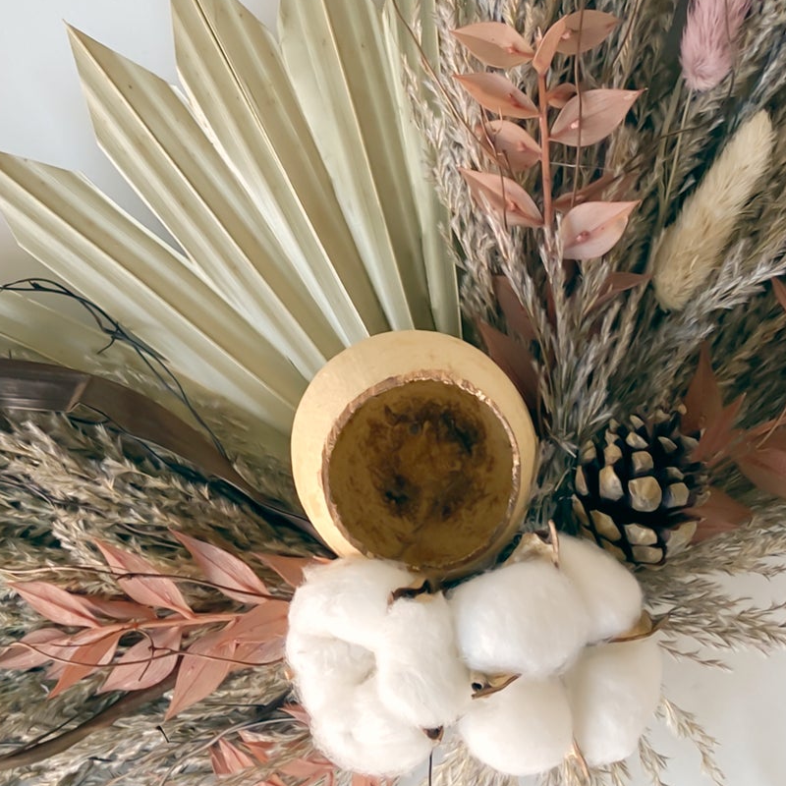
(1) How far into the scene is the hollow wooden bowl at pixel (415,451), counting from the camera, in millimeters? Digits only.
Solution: 449
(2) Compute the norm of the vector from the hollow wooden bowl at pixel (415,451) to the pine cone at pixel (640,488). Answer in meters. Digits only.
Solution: 0.068
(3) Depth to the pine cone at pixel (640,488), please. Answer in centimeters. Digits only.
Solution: 45.1
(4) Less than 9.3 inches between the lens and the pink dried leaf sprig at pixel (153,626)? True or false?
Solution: False.
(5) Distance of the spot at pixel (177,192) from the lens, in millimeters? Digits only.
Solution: 517
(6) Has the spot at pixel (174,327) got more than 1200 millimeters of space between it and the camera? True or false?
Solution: False.
